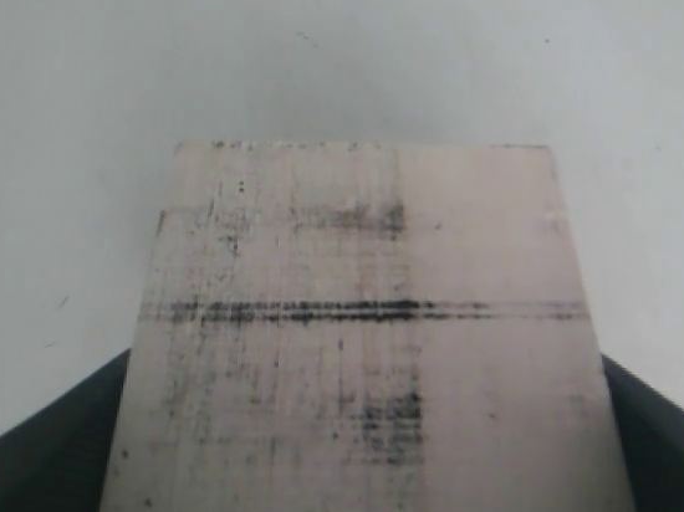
Guess how far the point at 478,431 is from the lens.
(A) 0.16 m
(B) 0.06 m
(C) 0.10 m
C
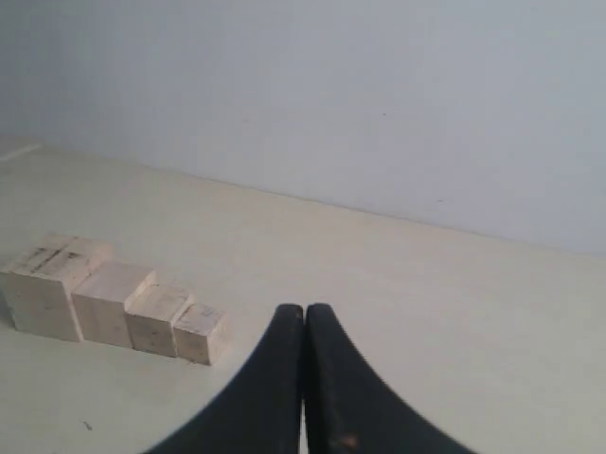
Guess how far the point at 169,110 is from the lens.
(A) 0.82 m
(B) 0.41 m
A
